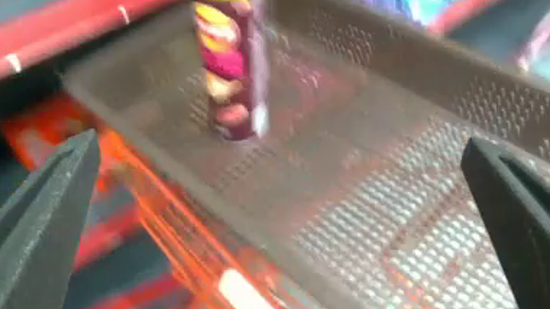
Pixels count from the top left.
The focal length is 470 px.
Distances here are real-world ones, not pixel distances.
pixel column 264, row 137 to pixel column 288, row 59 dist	5.1 inches.
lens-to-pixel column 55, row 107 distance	31.7 inches.
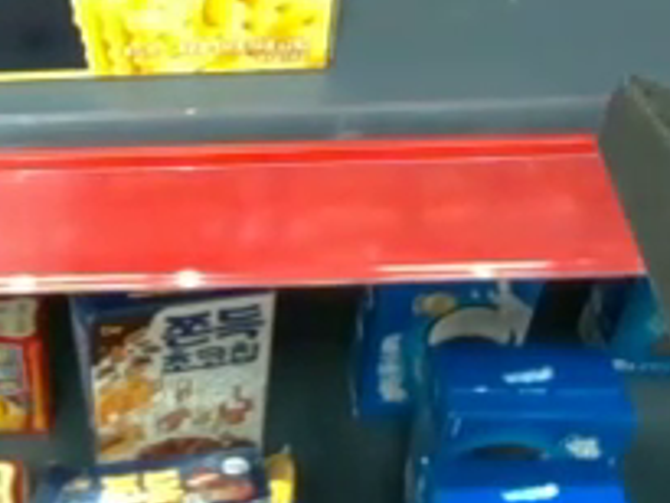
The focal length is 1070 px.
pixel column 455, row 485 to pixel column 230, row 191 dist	11.9 inches.
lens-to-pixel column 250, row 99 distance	11.9 inches.
